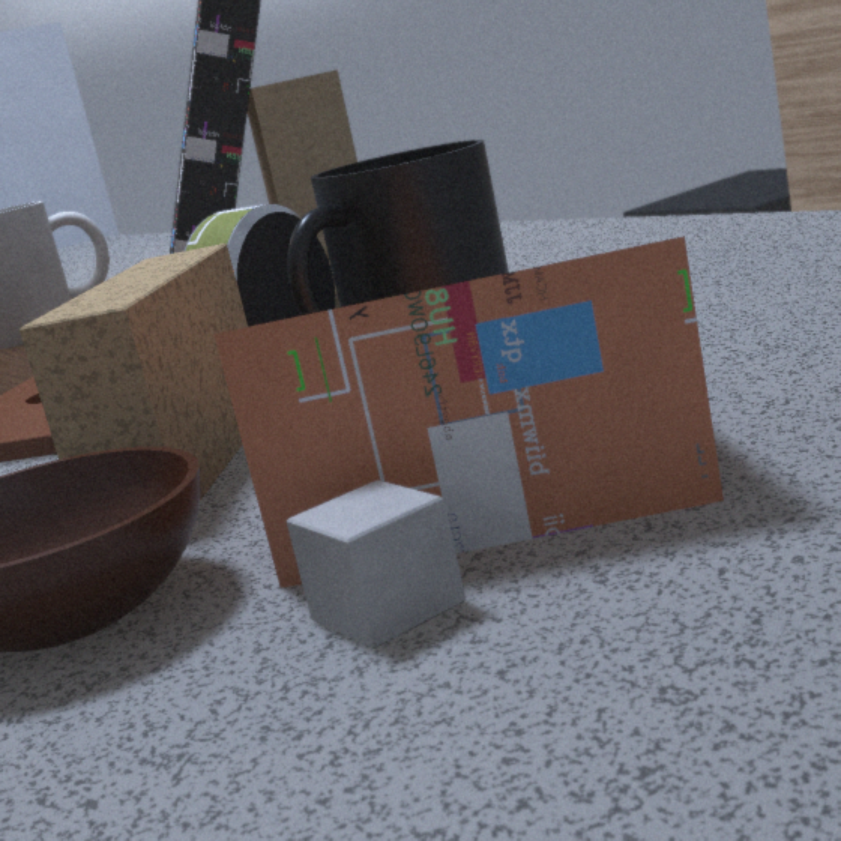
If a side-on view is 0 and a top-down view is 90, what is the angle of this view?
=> 16°
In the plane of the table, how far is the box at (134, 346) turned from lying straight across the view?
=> 84°
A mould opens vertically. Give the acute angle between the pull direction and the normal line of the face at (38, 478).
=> 80°
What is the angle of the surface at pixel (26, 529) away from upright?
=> 33°
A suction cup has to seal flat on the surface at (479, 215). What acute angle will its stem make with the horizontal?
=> 0°
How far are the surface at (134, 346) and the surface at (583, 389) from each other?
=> 15.7cm
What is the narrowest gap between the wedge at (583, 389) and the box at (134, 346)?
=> 3.1cm
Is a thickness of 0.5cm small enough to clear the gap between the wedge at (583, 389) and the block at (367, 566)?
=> yes
